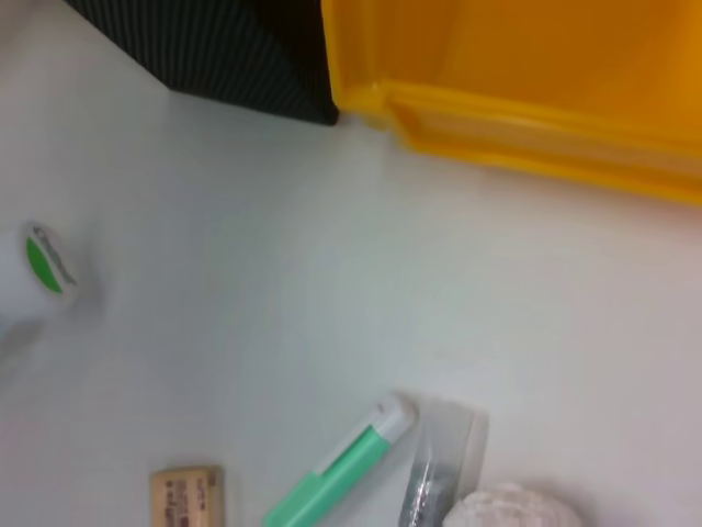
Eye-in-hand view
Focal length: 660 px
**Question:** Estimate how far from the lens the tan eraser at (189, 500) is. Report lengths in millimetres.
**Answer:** 221 millimeters.

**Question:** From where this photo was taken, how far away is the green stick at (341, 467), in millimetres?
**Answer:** 212 millimeters.

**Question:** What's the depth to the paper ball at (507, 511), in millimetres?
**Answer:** 187 millimeters.

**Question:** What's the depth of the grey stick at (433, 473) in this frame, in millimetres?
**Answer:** 213 millimeters.

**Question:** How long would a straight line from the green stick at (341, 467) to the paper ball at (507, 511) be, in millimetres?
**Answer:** 53 millimeters.

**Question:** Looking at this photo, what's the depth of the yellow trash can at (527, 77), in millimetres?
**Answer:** 227 millimeters.

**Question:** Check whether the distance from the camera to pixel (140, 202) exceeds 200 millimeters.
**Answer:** Yes.

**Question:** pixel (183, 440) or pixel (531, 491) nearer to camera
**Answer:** Pixel (531, 491).

